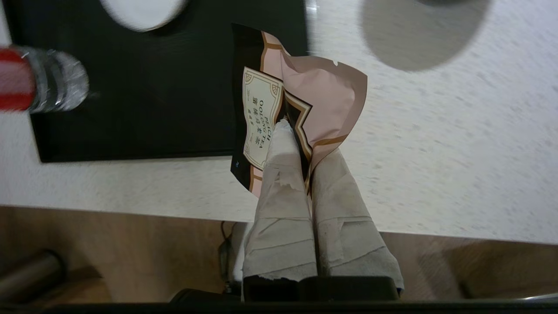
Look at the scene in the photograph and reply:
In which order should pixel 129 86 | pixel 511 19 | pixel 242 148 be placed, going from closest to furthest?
pixel 242 148 → pixel 511 19 → pixel 129 86

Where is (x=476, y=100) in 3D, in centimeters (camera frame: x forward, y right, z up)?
(21.9, 15.4, 4.5)

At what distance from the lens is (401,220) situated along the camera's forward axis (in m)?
0.257

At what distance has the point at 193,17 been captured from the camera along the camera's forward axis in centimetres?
25.7

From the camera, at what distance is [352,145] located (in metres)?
0.258

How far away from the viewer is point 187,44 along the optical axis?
0.264 m

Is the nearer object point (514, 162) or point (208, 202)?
point (514, 162)

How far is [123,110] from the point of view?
0.989 feet

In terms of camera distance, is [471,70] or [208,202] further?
[208,202]

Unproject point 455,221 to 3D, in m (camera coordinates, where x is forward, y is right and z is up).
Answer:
(0.243, 0.153, -0.055)

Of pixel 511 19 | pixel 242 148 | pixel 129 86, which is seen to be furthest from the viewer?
pixel 129 86

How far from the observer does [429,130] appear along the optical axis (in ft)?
0.778

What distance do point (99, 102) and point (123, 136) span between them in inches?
1.79

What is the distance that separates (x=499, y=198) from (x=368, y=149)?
0.113m

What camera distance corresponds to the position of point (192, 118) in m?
0.282

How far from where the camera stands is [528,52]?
199mm

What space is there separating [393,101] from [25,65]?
0.344 m

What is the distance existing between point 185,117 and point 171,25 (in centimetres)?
8.7

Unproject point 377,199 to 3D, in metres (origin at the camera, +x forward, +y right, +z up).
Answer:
(0.259, 0.090, -0.039)

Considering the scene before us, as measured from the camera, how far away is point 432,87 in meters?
0.229

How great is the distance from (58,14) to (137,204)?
22.1 centimetres

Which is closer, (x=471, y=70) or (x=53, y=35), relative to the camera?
(x=471, y=70)

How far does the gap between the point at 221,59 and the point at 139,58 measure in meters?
0.089
